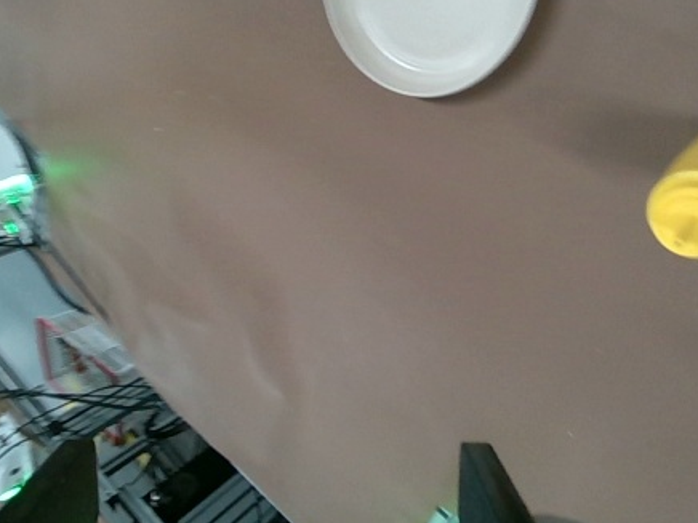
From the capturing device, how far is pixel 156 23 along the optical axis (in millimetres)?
735

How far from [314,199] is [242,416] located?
0.402 meters

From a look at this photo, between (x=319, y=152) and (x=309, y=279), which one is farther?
(x=309, y=279)

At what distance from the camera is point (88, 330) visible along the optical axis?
1163 millimetres

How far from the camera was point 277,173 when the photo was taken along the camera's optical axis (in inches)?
27.59

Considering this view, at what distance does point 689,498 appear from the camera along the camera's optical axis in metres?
0.540

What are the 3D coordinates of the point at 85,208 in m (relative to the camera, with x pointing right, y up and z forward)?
(-0.433, 0.087, 0.995)

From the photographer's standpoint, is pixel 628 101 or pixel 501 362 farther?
pixel 501 362

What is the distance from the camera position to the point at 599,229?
1.651 ft

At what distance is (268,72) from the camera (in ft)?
2.152

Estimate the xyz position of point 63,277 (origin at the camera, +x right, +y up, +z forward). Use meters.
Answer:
(-0.533, -0.030, 1.133)

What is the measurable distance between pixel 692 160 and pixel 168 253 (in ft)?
2.320

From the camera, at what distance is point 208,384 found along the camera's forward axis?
94.8cm

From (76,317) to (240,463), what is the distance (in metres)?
0.481

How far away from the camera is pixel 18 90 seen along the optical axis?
1.000m

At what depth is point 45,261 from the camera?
115.8 centimetres

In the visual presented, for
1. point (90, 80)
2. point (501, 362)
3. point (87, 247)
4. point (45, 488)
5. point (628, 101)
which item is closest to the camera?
point (45, 488)

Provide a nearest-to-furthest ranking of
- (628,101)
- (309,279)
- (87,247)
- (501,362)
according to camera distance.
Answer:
(628,101)
(501,362)
(309,279)
(87,247)

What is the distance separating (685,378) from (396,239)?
27.9 centimetres

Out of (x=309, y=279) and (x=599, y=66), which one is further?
(x=309, y=279)

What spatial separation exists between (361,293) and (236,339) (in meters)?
0.255

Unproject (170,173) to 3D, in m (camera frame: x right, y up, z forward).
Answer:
(-0.241, 0.119, 0.822)

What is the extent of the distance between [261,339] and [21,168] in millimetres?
569
